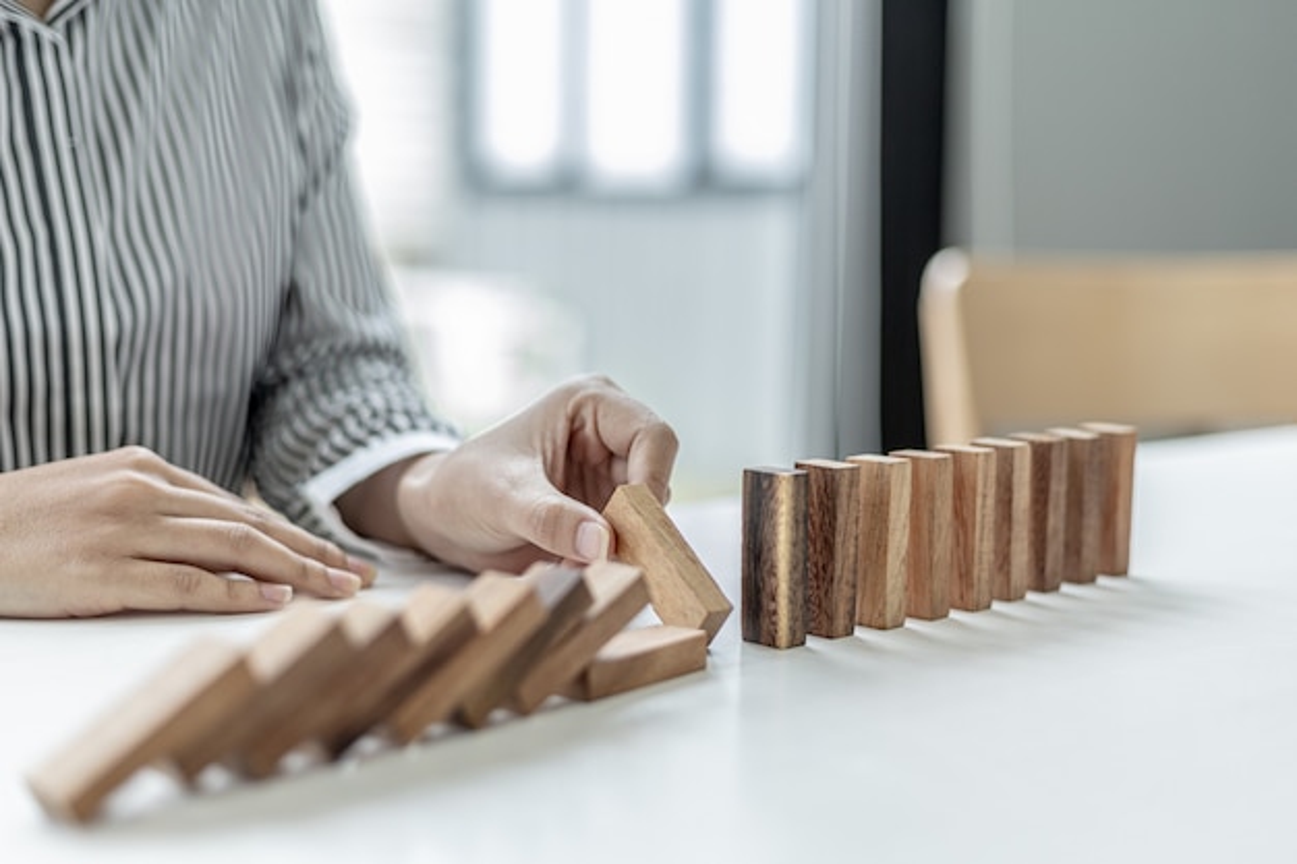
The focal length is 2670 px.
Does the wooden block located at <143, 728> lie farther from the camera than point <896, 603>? No
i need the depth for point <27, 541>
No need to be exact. Approx. 104 cm
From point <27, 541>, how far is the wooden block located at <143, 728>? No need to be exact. Approx. 31 cm
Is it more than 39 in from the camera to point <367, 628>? No
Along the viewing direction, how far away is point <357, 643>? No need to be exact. Approx. 77 cm
